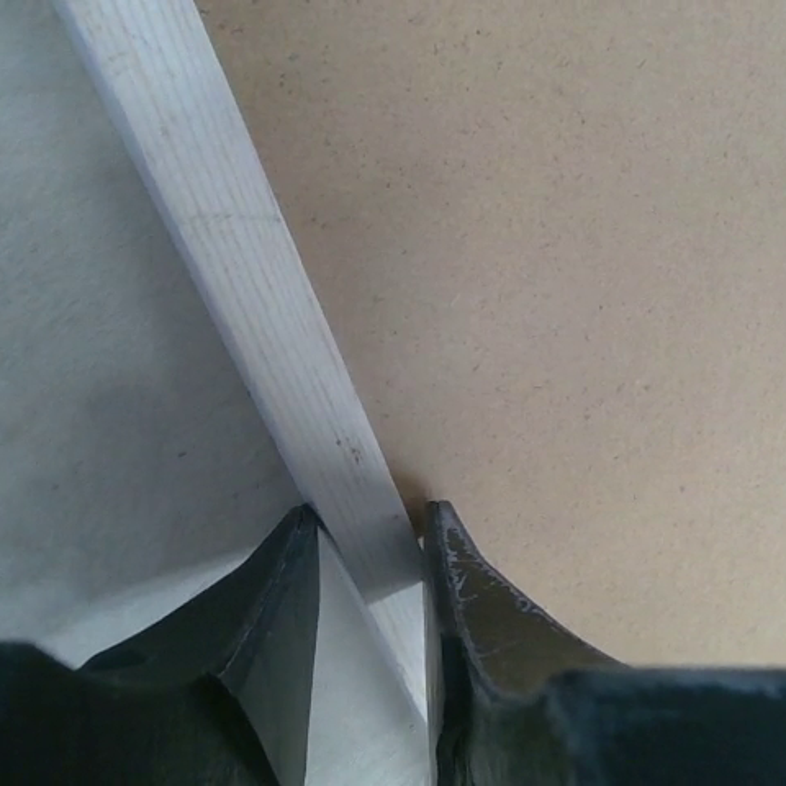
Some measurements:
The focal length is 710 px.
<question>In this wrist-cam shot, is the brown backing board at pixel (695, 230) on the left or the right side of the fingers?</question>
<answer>Easy: right.</answer>
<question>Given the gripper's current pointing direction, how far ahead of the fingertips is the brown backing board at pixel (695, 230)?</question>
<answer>Roughly 6.1 centimeters.</answer>
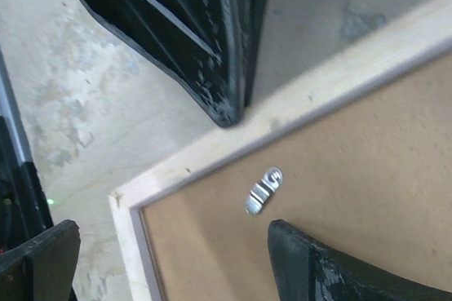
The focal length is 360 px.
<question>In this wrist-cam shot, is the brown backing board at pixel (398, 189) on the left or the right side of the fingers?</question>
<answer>Easy: right.</answer>
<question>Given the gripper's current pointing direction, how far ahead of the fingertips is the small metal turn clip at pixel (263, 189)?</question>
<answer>Roughly 1.7 centimeters.</answer>
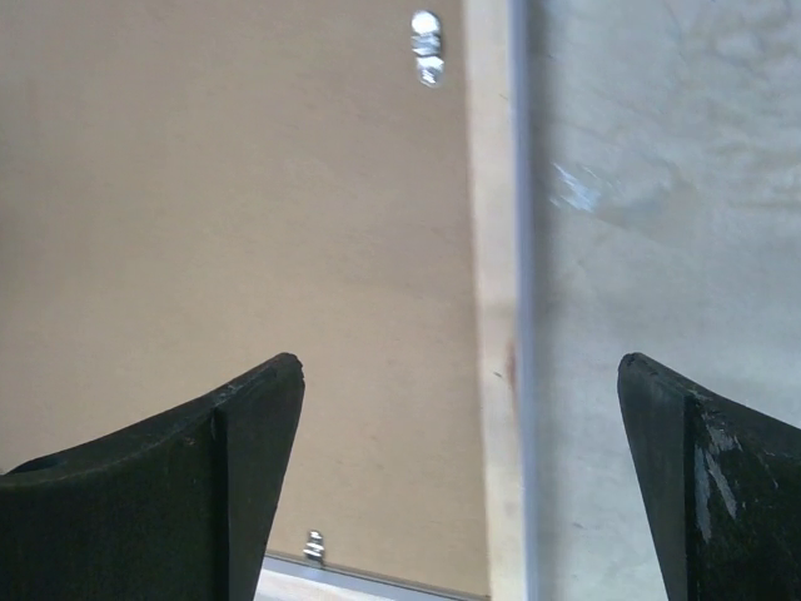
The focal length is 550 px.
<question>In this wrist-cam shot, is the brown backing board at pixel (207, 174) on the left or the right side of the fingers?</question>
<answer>Easy: left.</answer>
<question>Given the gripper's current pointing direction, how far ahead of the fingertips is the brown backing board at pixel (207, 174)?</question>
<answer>Roughly 11.4 centimeters.</answer>
